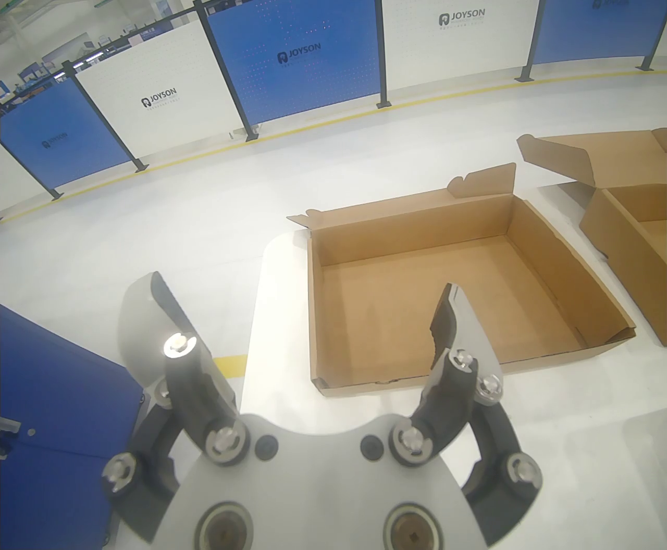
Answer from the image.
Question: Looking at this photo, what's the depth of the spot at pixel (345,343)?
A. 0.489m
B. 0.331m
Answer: B.

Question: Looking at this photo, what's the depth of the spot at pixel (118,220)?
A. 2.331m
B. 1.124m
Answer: A.

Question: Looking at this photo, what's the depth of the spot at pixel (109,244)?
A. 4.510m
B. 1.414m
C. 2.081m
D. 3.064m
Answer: C.

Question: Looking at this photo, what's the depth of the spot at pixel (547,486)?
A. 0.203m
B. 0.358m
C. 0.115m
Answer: A.

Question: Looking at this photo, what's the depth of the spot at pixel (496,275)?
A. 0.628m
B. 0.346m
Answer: B.

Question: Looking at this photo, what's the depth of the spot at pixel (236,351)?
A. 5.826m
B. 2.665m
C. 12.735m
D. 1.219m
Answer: D.

